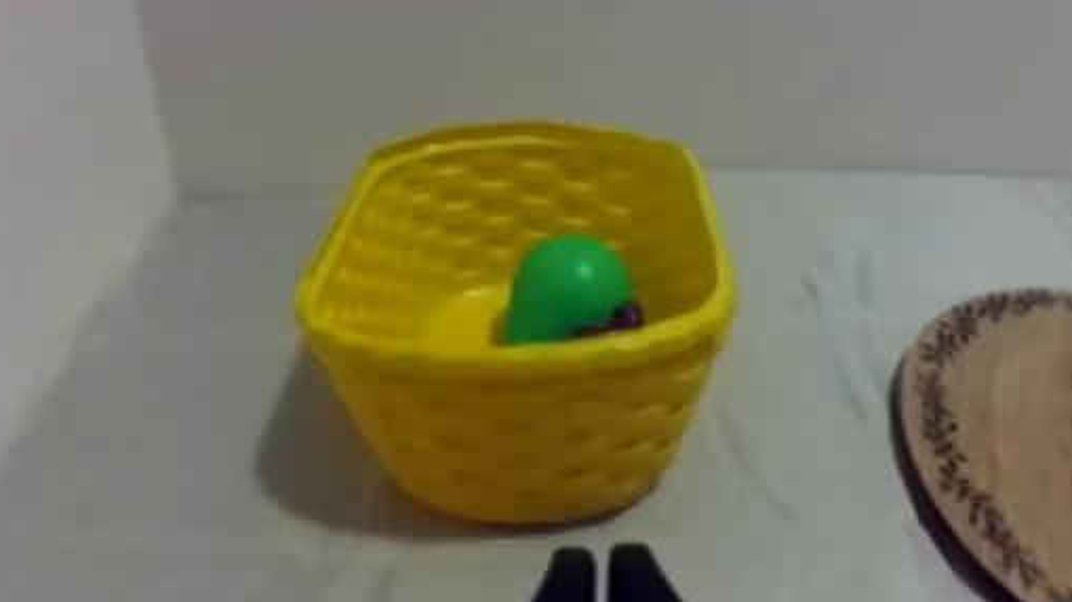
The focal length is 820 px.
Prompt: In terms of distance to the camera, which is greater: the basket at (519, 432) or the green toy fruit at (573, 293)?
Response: green toy fruit

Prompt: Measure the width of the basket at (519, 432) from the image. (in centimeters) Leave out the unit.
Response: 17.2

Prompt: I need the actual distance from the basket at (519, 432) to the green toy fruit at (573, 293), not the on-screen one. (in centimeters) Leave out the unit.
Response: 11.7

